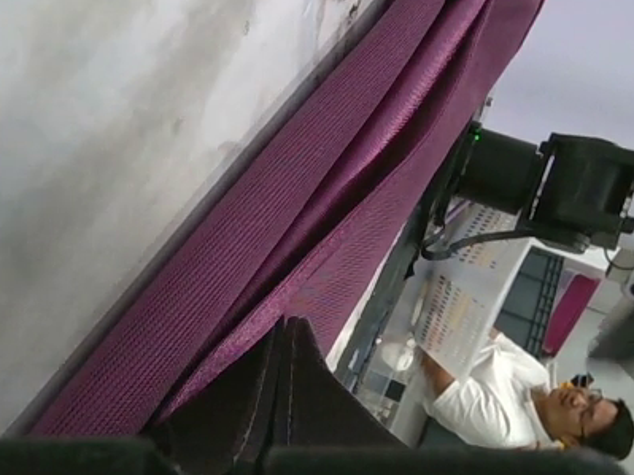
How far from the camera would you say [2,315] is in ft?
0.21

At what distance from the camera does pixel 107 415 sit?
83 millimetres

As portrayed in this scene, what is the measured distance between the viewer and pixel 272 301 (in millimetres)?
117

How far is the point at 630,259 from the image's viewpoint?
0.97 m

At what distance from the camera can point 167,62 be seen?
76 millimetres

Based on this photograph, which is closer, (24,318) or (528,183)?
(24,318)

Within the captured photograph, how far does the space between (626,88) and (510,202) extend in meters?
0.33

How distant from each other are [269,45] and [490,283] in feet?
2.55

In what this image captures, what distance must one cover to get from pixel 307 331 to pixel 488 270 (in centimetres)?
74.4

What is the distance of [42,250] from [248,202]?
4.6 cm

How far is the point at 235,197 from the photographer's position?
0.11 m

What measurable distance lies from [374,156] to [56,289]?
0.300ft

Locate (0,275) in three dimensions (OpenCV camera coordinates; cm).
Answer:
(-3.1, 0.4, 6.1)

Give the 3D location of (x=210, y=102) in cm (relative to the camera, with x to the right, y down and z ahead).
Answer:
(-1.5, -1.9, 9.0)

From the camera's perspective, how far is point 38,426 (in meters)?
0.08

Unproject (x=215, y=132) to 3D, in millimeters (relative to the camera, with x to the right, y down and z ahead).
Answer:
(-16, -16, 95)

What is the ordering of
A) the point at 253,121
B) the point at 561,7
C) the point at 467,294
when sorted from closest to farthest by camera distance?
the point at 253,121 < the point at 561,7 < the point at 467,294

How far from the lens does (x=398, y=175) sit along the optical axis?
6.32 inches

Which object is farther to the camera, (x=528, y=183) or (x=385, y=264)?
(x=528, y=183)

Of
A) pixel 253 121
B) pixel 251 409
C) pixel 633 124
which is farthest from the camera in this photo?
pixel 633 124

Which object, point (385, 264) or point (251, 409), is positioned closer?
point (251, 409)

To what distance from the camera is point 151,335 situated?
0.09 meters
